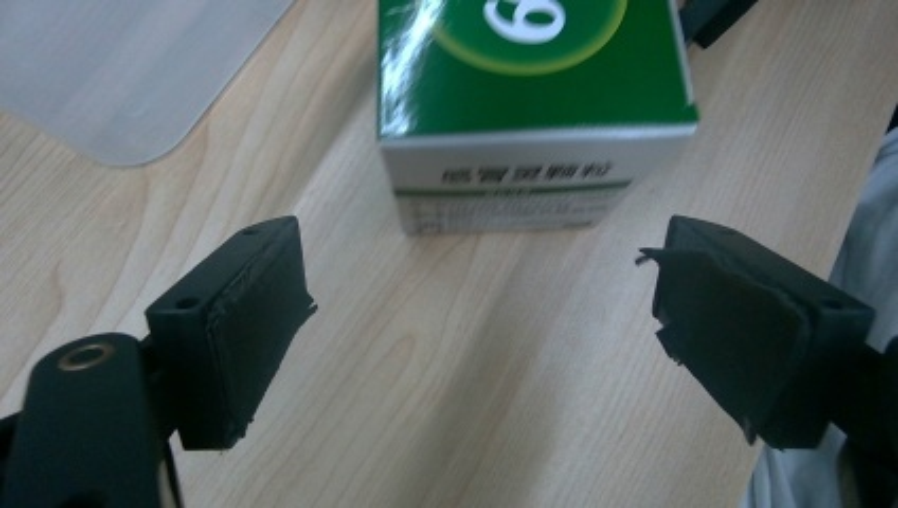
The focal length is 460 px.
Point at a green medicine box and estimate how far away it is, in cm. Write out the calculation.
Pixel: (536, 109)
Endpoints: (380, 117), (695, 117)
Apparent size = 695 - 380 = 315 px
Physical size: about 7.4 cm
Distance from the camera = focal length * physical size / apparent size = 460 * 7.4 / 315 = 10.8 cm
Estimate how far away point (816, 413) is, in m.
0.07
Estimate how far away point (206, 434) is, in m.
0.07
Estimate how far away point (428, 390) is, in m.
0.16
